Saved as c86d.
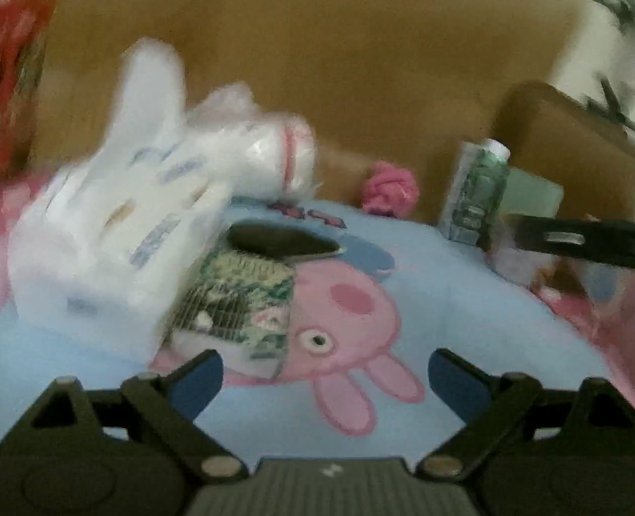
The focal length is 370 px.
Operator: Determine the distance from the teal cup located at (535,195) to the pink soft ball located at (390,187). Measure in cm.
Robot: Best guess: 19.6 centimetres.
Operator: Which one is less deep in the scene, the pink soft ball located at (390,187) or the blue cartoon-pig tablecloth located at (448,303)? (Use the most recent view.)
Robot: It's the blue cartoon-pig tablecloth.
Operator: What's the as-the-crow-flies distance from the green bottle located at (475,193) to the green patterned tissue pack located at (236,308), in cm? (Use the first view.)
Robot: They're about 33.6 centimetres apart.
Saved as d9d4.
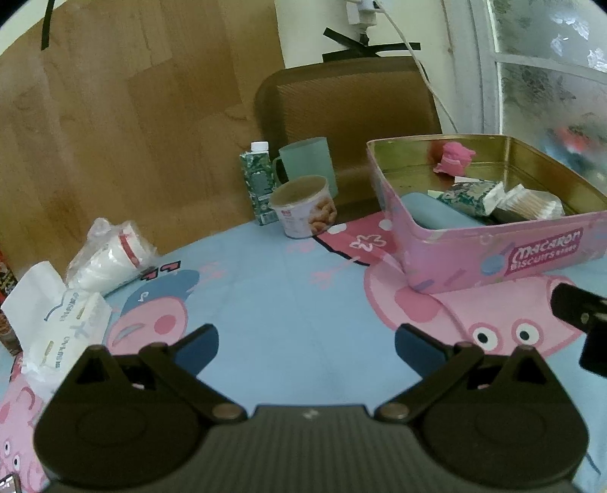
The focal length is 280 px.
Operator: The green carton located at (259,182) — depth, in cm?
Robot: I'd say 42.2 centimetres.
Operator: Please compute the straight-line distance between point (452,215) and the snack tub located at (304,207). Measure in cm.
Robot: About 17.9 centimetres, straight-line.
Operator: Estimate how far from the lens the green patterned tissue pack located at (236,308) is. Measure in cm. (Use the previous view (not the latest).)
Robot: I'd estimate 17.7 centimetres.
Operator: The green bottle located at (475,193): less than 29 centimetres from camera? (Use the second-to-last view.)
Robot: No.
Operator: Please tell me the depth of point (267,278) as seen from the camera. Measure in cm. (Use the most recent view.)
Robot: Depth: 32.2 centimetres.
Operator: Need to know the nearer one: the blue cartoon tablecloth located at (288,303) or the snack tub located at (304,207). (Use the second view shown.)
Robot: It looks like the blue cartoon tablecloth is nearer.
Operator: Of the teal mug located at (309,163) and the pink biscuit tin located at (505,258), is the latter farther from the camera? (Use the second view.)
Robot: No.
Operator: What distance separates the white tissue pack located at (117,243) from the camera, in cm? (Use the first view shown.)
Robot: Approximately 14.4 centimetres.
